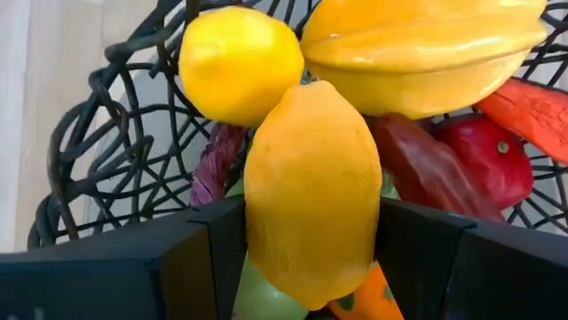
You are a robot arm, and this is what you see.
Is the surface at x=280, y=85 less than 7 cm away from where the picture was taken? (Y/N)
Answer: N
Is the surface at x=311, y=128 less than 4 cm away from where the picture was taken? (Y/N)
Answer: N
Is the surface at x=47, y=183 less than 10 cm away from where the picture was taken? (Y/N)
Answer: N
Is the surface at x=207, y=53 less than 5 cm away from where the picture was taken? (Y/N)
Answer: N
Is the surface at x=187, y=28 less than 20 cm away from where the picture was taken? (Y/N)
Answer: Y
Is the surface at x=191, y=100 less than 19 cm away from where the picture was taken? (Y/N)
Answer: Y
